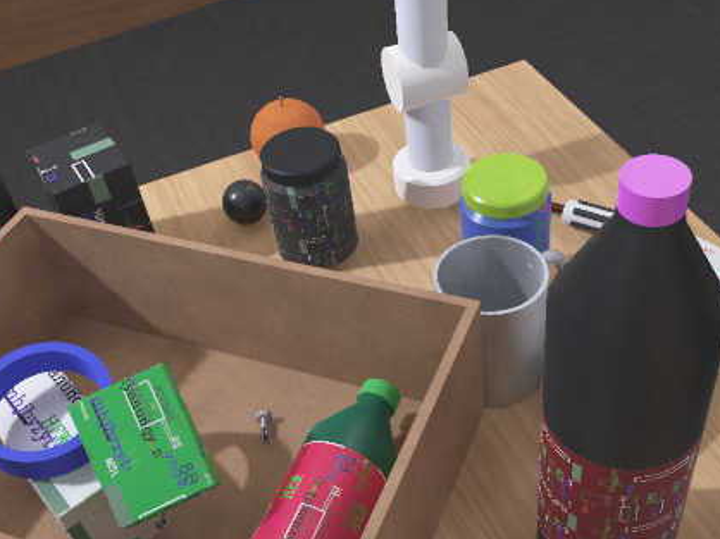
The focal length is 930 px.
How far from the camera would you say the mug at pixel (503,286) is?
roughly 0.718 m
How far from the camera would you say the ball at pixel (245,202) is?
roughly 0.865 m
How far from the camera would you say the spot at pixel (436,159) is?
roughly 0.856 m
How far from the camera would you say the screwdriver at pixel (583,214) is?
roughly 0.817 m
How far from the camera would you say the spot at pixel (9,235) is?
roughly 0.734 m
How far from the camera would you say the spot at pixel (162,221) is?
roughly 0.914 m
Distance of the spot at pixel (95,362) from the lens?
roughly 0.629 m
